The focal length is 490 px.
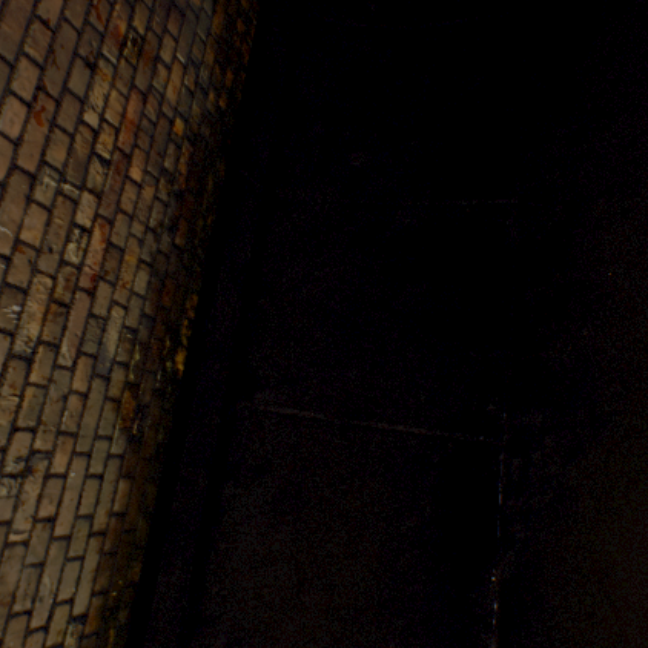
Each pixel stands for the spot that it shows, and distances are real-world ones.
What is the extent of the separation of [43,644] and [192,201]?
1981 mm

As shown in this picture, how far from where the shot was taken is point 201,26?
249 centimetres

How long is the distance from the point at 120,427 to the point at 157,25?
6.03 feet

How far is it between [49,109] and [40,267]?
581mm

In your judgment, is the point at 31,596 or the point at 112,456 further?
the point at 112,456

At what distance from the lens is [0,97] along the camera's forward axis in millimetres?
1548

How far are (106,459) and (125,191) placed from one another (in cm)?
115

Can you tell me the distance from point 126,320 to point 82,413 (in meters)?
0.43

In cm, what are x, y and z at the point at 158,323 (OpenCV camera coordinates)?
(-80, -1, 229)

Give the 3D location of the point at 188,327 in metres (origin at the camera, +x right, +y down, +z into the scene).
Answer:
(-0.71, 0.02, 2.49)

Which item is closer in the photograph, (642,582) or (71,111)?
(71,111)

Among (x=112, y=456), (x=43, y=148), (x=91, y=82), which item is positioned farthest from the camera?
(x=112, y=456)

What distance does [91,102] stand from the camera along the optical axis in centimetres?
188

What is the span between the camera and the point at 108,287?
200 centimetres

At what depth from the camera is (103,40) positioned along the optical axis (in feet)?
6.30

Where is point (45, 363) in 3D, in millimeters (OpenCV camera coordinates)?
(-1035, 141, 1748)

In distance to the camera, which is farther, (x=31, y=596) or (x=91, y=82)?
(x=91, y=82)

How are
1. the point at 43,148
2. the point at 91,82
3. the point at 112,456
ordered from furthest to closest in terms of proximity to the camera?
the point at 112,456 → the point at 91,82 → the point at 43,148

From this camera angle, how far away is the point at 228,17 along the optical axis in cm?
269

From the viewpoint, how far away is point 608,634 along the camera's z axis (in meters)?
2.14

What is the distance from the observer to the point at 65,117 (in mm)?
1777

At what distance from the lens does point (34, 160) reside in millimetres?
1671

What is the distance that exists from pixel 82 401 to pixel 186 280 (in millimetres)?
810
